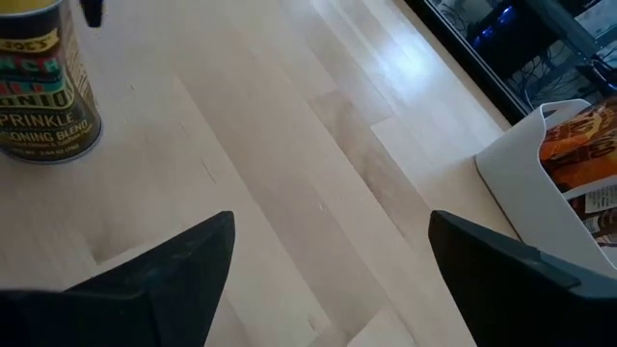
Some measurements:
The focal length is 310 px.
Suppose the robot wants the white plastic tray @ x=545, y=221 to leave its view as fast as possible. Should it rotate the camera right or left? Left.
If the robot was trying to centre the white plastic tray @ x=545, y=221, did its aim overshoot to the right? No.
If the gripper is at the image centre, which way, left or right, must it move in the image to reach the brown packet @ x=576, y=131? Right.
